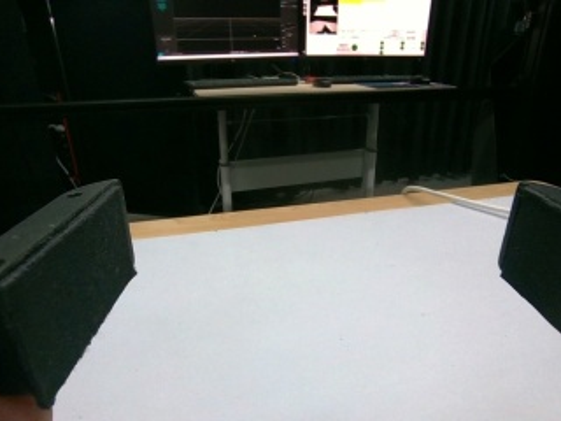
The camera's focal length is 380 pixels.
The image puts point column 197, row 290 at a depth of 0.36 meters.
Taking depth into account, point column 400, row 158 and point column 118, row 142 are 1.75 meters apart.
Of point column 400, row 158 and point column 118, row 142, the one farther from the camera is point column 400, row 158.
Along the camera's viewing axis, point column 132, row 25 is 1.82 meters out.
